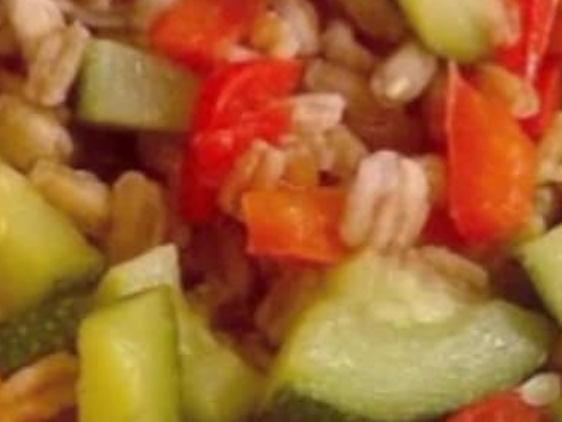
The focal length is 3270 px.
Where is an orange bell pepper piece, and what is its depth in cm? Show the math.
Position in the image: (486, 165)
Edge pixels: (454, 68), (499, 239)
Span in the image = √((499 - 454)² + (239 - 68)²) = 177 px
Physical span ≈ 1.5 cm
Depth = focal length · physical span / span in the image = 3270 · 1.5 / 177 = 27.7 cm
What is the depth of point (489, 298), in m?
0.268
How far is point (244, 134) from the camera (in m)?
0.266
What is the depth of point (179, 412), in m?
0.253
